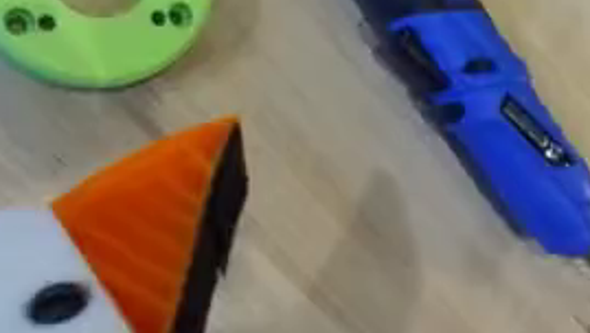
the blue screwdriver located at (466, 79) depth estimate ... 14 in
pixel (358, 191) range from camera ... 15 in
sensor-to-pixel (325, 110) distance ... 15 in
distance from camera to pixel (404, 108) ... 15 in
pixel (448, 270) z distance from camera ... 16 in
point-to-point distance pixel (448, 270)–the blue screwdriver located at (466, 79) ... 4 in
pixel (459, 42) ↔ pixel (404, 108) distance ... 2 in
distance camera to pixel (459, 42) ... 14 in
